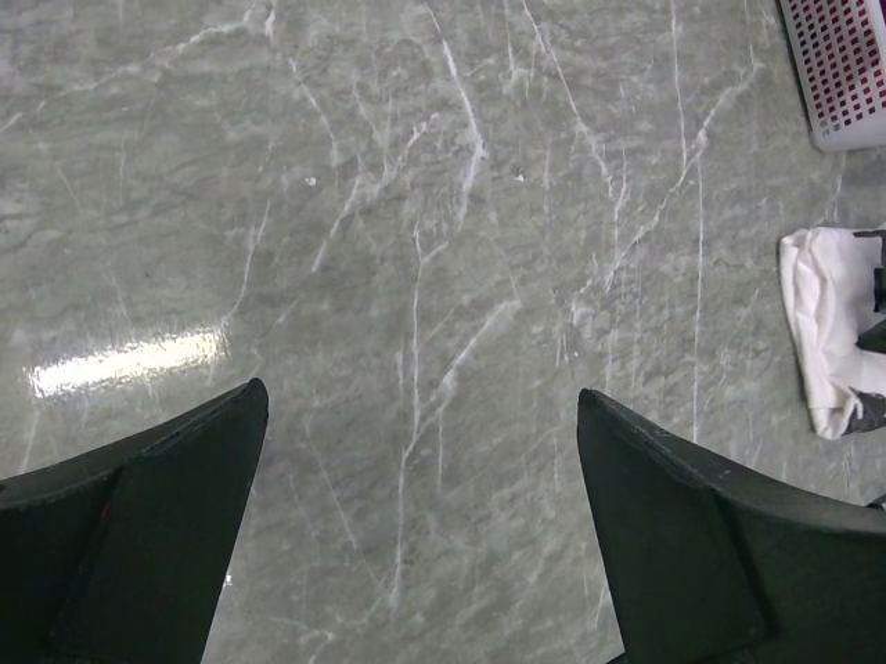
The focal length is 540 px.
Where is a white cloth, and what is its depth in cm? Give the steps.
Position in the image: (825, 263)
Edge pixels: (829, 229), (840, 435)
Size in pixels = √((840 − 829)² + (435 − 229)²) = 206 px
True size ≈ 22.2 cm
Depth = focal length × true size / size in pixels = 540 × 22.2 / 206 = 58.2 cm
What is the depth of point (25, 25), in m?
0.334
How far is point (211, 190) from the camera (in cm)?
36.5
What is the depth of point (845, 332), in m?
0.578
